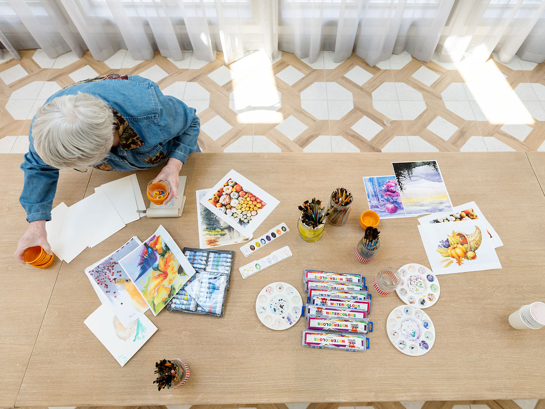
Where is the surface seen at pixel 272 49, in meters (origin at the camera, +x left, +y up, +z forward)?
(-0.01, 1.27, 2.82)

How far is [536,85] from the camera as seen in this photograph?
2649 mm

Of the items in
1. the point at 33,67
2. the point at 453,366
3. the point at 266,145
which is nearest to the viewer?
the point at 453,366

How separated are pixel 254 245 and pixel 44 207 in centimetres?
82

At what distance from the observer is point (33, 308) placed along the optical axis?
130 centimetres

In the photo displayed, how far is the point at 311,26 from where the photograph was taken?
8.55ft

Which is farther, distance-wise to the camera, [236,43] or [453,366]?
[236,43]

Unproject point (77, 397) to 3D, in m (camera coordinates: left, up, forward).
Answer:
(0.61, -0.61, 1.16)

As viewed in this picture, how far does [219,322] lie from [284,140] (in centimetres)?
156

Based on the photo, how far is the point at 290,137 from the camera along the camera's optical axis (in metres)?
2.51

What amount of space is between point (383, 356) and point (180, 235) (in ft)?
2.83

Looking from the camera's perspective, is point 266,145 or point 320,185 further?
point 266,145

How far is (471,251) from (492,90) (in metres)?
1.99

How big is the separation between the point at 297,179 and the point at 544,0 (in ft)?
7.83

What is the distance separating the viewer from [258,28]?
2.74 m

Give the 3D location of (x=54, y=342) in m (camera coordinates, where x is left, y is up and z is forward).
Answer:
(0.74, -0.47, 1.24)

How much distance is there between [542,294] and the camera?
4.02ft

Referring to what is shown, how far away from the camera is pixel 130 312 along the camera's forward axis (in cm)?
127

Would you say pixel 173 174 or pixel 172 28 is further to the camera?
pixel 172 28

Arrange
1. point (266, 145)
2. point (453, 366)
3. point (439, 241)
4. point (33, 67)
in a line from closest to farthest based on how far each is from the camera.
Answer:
point (453, 366), point (439, 241), point (266, 145), point (33, 67)

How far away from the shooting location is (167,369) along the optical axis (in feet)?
3.50

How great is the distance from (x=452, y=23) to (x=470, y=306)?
232 cm

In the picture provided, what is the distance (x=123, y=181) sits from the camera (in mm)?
1509
